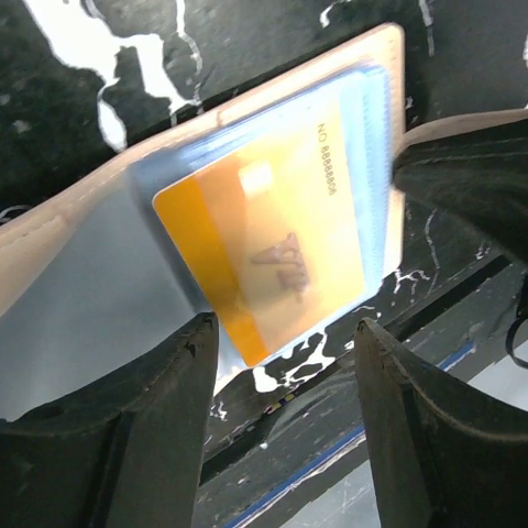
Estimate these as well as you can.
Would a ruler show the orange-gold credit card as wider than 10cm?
No.
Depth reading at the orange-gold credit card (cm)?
About 13.3cm.
